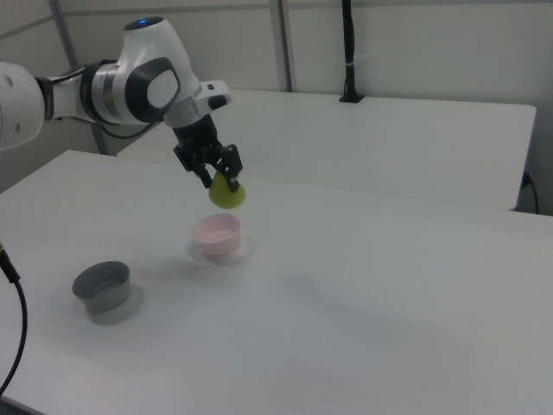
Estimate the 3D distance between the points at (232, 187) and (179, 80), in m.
0.24
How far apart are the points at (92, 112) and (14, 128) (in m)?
0.23
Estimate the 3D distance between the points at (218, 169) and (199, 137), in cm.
8.1
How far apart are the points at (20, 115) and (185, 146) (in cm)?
36.9
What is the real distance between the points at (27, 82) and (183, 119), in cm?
31.4
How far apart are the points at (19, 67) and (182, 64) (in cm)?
28.5
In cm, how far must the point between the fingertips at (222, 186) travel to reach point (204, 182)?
3.8
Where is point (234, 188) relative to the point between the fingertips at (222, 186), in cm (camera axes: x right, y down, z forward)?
2.7, 0.5, -2.9
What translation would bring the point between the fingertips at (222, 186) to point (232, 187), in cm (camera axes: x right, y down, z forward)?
2.2, 0.3, -3.4
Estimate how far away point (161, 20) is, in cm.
84.2
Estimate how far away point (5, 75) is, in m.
0.61
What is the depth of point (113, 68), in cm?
81.8
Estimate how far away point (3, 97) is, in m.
0.60
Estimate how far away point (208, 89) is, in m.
0.93
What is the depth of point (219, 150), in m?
0.98
